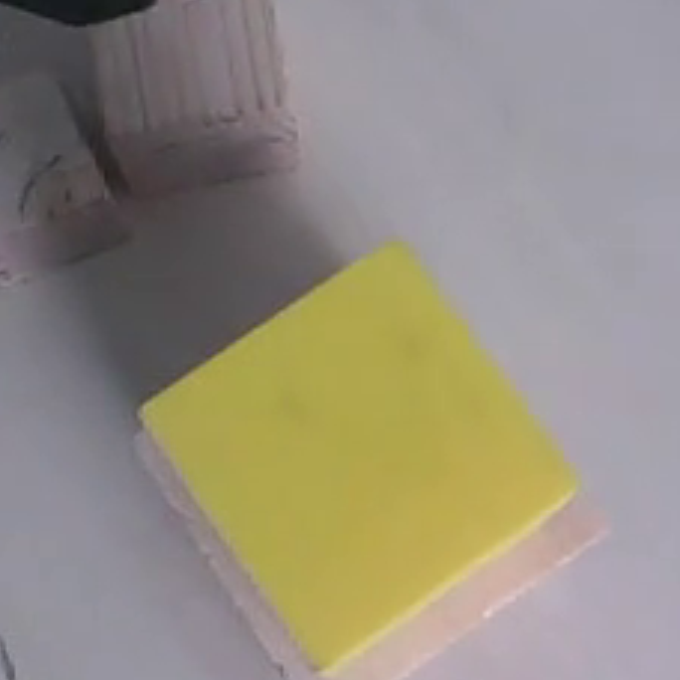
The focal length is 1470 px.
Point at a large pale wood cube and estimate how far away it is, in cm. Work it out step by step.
Location: (192, 82)
Edge pixels: (99, 81), (278, 47)
Span in the image = √((278 − 99)² + (81 − 47)²) = 182 px
Actual span ≈ 4.7 cm
Distance from the camera = focal length × actual span ÷ span in the image = 1470 × 4.7 ÷ 182 = 38.0 cm
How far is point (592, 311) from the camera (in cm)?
42.5
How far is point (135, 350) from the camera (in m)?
0.42
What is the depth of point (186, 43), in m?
0.38
